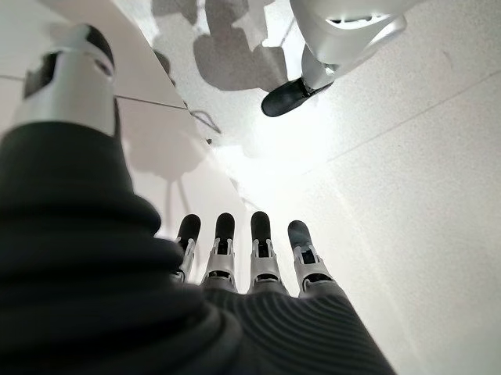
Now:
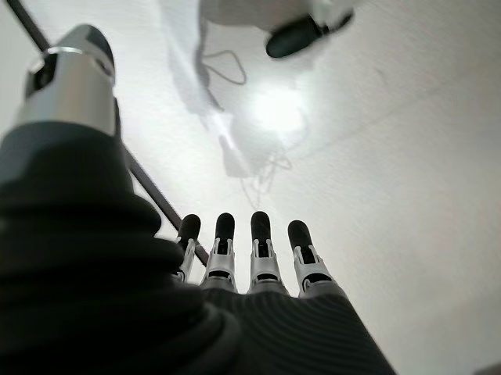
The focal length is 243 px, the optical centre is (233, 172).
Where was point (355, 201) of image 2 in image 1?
[424, 185]
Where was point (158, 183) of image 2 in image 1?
[221, 165]
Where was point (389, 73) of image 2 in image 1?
[454, 55]
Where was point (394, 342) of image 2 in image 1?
[467, 344]
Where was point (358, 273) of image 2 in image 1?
[428, 265]
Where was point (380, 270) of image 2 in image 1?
[450, 262]
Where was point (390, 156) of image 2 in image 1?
[458, 138]
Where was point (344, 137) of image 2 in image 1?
[412, 117]
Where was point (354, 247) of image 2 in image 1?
[423, 235]
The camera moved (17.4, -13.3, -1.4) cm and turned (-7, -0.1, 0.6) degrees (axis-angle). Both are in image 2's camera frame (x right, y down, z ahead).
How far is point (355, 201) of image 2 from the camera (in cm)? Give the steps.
Match in image 1: (424, 185)
Lens distortion: too large to triangulate
Depth ≈ 68.1 cm
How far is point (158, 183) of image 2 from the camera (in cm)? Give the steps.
Match in image 1: (221, 165)
Lens distortion: small
With the camera's turn undone = (221, 165) rotated by (7, 0.1, -0.6) degrees = (221, 135)
Disparity in x = 221 - 158 = 63 px
Pixels from centre = 221 - 233 = -12 px
Depth = (focal length · move right - pixels from centre · move ahead) / disparity = (243 · 17.4 - (-12) · (-1.4)) / 63 = (4228.2 - 16.8) / 63 = 4211.4 / 63 = 66.8 cm
